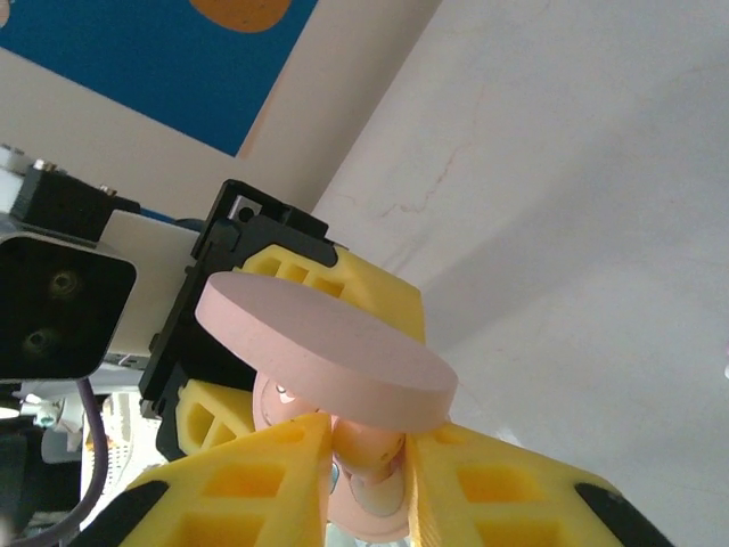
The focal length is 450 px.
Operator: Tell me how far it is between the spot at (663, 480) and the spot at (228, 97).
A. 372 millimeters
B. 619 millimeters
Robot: B
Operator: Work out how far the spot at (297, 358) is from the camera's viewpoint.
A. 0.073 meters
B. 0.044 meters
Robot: A
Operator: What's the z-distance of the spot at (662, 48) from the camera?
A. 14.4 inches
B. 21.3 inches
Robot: A
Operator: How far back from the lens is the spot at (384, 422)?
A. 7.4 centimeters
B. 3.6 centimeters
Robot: A
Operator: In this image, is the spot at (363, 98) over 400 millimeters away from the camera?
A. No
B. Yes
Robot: B
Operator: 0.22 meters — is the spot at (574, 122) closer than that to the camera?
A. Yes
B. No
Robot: B
